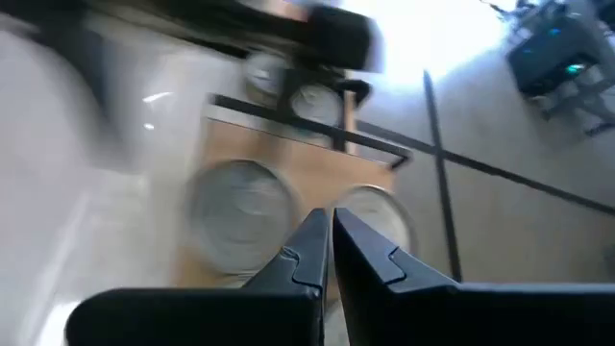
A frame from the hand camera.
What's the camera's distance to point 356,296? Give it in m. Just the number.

0.08

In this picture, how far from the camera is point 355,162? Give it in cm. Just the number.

33

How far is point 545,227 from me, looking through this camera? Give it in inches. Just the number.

77

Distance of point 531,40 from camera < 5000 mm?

Yep.

